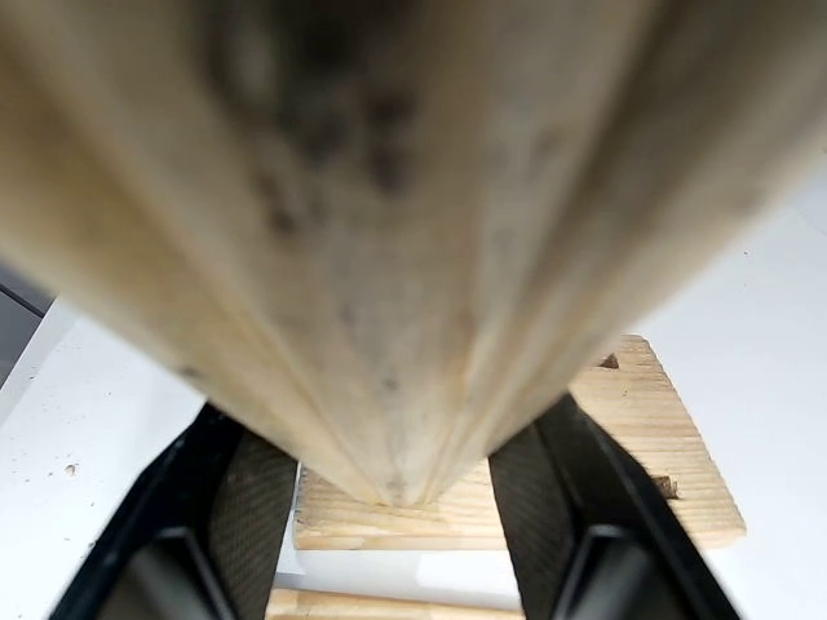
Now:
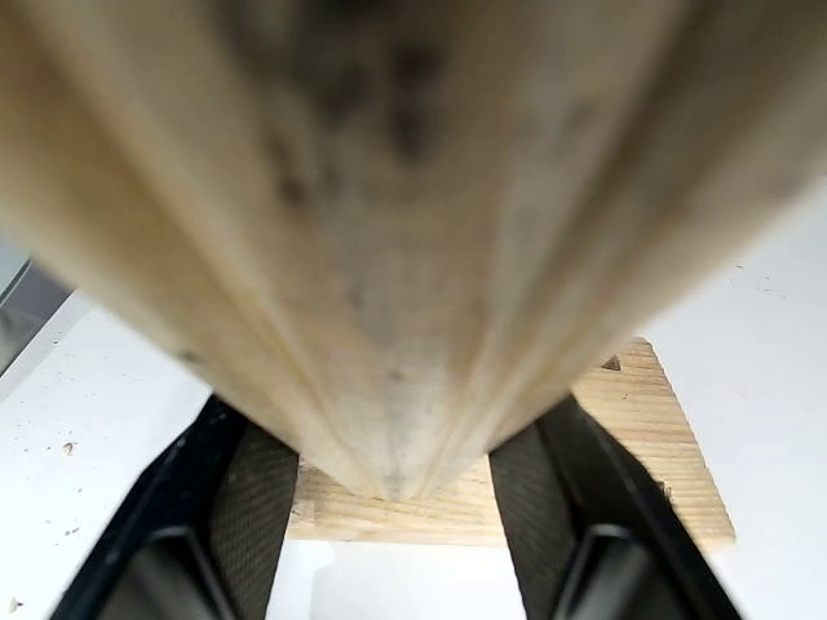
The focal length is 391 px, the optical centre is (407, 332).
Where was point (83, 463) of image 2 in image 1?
[88, 480]
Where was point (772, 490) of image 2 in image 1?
[716, 379]
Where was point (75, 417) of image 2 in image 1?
[70, 441]
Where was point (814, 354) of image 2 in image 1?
[731, 264]
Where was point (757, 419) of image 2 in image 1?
[692, 325]
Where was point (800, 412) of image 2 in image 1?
[727, 313]
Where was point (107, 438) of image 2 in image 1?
[108, 453]
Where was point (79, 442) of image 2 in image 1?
[80, 462]
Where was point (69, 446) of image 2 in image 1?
[70, 468]
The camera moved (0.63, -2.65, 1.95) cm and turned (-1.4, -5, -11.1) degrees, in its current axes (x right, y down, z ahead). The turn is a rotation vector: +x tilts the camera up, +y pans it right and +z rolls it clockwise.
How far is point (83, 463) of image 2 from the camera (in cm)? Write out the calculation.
Match in image 1: (88, 480)
Lens distortion: small
With the camera's turn undone = (88, 480) rotated by (1.4, 5, 11.1) degrees = (123, 404)
Disparity in y = 404 − 463 = -59 px
Pixels from centre = 404 − 332 = 72 px
Depth = (focal length × move down − pixels from centre × move ahead) / disparity = (391 × (-2.65) − 72 × 1.95) / (-59) = (-1036.15 − 140.4) / (-59) = -1176.55 / (-59) = 19.9 cm
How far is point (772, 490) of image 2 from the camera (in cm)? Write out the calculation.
Match in image 1: (716, 379)
Lens distortion: small
With the camera's turn undone = (716, 379) rotated by (1.4, 5, 11.1) degrees = (758, 439)
Disparity in y = 439 − 490 = -51 px
Pixels from centre = 439 − 332 = 107 px
Depth = (focal length × move down − pixels from centre × move ahead) / disparity = (391 × (-2.65) − 107 × 1.95) / (-51) = (-1036.15 − 208.65) / (-51) = -1244.8 / (-51) = 24.4 cm
